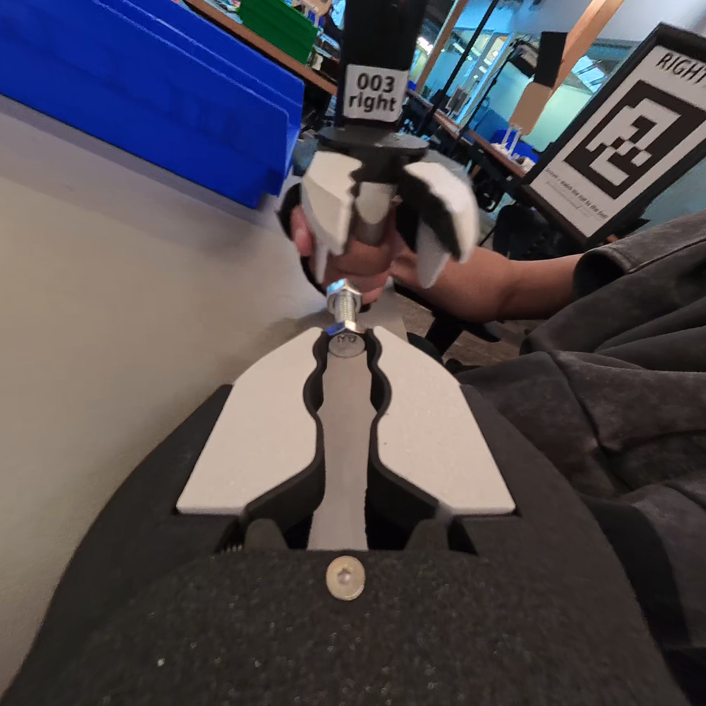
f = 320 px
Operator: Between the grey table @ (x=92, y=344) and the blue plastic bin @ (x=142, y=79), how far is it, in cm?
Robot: 24.3
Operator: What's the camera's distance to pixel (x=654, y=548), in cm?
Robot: 18.2
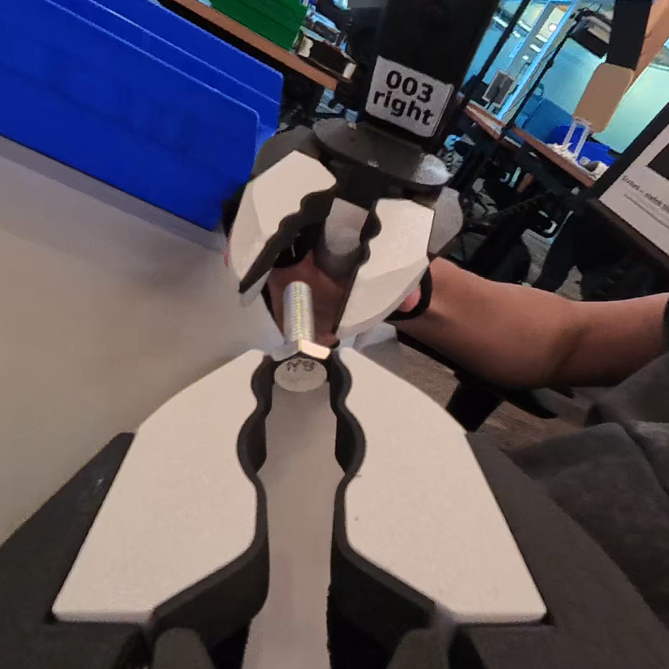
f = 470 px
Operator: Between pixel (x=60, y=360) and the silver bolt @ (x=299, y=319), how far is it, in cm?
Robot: 14.9
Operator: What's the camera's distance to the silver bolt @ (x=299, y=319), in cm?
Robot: 14.3
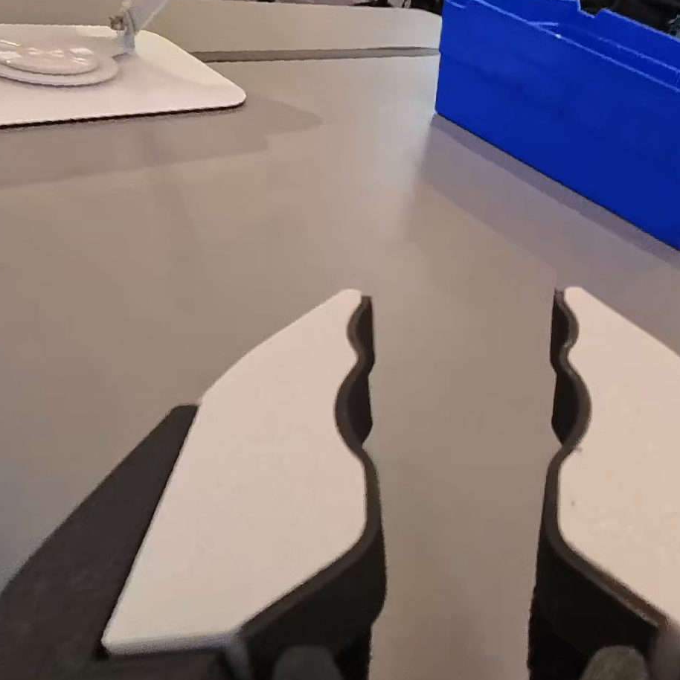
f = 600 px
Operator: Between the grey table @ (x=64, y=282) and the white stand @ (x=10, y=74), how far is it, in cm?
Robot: 22.2
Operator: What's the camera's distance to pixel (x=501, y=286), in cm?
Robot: 33.6
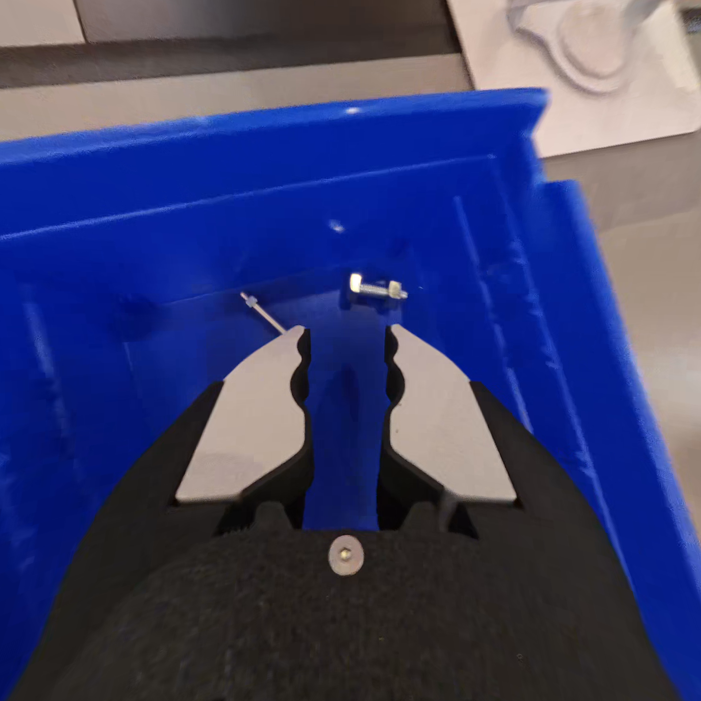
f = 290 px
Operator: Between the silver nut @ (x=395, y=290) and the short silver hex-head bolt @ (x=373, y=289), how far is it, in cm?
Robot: 1.4
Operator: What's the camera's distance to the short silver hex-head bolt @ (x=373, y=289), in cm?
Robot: 18.2
